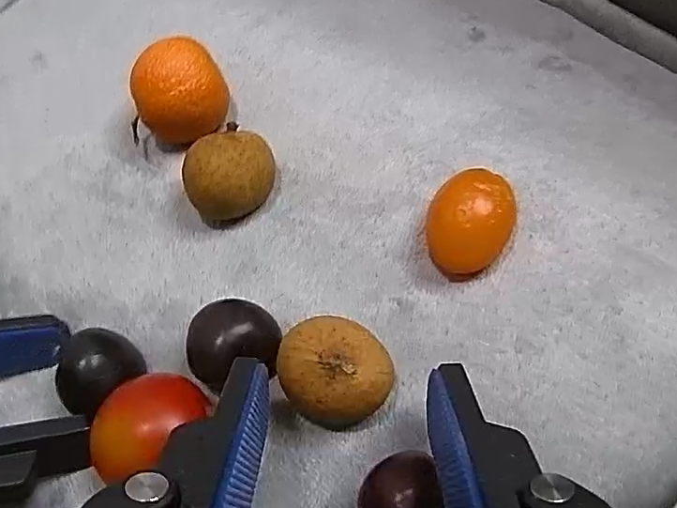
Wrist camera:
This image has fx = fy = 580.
If the small brownish-green fruit located at (231, 165) were moved slightly rightward in the frame, would it get farther from the brown rough-skinned fruit located at (335, 369) in the image? no
Keeping the small brownish-green fruit located at (231, 165) visible while masking the brown rough-skinned fruit located at (335, 369), from which side of the image should a card slide in: right or left? right
